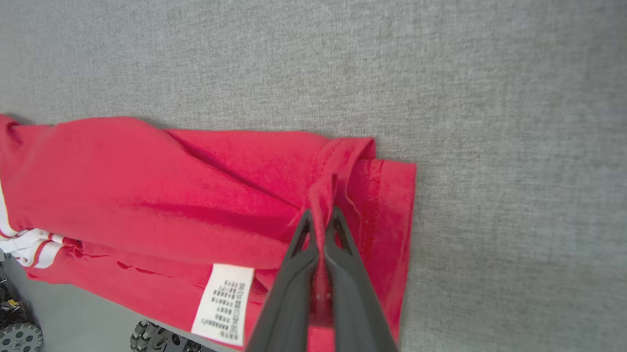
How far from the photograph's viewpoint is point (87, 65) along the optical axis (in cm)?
19.9

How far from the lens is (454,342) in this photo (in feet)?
0.352

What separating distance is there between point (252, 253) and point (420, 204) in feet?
0.246

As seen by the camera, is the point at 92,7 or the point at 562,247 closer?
the point at 562,247

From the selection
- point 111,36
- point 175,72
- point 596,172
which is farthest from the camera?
point 111,36

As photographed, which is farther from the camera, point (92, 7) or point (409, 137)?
point (92, 7)

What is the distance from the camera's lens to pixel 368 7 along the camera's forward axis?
0.108 metres

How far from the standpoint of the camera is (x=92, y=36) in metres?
0.194

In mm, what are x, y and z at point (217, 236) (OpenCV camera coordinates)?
(-45, 29, 128)

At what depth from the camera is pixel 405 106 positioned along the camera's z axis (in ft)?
0.343

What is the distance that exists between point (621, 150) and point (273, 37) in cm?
13.5

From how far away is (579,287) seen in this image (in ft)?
0.281

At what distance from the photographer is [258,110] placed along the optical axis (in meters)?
0.133

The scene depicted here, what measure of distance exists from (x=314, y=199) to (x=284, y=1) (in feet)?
0.297

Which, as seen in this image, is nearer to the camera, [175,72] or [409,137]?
[409,137]

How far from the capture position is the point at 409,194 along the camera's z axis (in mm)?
105

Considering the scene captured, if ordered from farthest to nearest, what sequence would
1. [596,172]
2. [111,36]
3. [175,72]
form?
[111,36] > [175,72] > [596,172]

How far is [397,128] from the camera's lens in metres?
0.107

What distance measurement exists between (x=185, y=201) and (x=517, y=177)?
0.488 ft

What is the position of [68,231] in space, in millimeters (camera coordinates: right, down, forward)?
(-168, 38, 183)

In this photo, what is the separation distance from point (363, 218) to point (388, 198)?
0.013 meters

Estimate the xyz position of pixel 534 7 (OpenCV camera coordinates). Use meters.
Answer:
(0.070, -0.054, 0.085)

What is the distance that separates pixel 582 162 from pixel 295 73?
0.110 m
